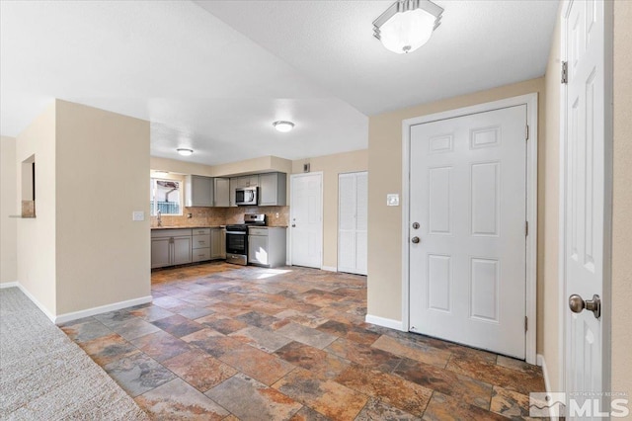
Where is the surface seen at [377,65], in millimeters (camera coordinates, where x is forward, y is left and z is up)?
(2062, -453, 1063)

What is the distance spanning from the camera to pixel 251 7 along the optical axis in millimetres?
1471

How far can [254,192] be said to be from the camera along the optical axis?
21.8 feet

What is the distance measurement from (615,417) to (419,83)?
2282 millimetres

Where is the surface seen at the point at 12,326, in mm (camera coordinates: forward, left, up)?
(2879, 3113, -1190)

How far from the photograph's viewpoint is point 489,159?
7.93 feet

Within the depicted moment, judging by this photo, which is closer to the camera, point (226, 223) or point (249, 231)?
point (249, 231)

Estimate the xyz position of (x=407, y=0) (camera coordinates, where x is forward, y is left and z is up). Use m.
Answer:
(1.41, -0.46, 1.05)

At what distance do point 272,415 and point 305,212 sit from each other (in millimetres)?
4835

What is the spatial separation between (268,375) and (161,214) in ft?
18.9

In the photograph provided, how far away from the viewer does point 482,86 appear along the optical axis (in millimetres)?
2371

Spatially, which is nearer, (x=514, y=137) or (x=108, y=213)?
(x=514, y=137)

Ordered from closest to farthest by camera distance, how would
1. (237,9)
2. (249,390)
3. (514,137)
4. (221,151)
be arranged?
(237,9), (249,390), (514,137), (221,151)

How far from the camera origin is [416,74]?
7.19ft

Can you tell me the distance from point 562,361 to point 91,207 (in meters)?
4.26

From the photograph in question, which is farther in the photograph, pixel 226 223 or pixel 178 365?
pixel 226 223

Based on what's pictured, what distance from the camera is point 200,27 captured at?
1.82 metres

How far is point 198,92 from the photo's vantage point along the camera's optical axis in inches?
110

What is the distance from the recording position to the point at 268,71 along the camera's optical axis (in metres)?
2.38

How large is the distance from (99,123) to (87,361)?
256 cm

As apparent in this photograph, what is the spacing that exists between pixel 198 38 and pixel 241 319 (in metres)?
2.67

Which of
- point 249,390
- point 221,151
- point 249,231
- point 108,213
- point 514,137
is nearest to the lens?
point 249,390

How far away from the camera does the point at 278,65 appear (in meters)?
2.28
